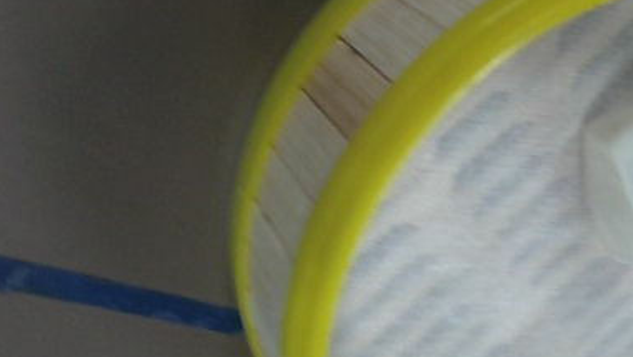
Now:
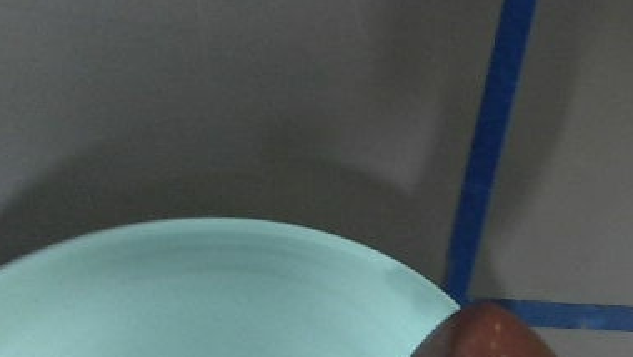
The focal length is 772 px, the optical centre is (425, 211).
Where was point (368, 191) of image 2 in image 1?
out of view
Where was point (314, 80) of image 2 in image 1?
out of view
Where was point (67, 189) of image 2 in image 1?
out of view
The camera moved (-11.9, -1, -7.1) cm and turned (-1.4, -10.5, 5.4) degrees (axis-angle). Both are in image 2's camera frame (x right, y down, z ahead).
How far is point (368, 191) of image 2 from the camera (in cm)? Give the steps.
Match in image 1: out of view, so can't triangulate
Depth by eye ≈ 26.0 cm
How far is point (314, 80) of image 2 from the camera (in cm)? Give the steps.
Match in image 1: out of view, so can't triangulate
Depth by eye ≈ 23.7 cm
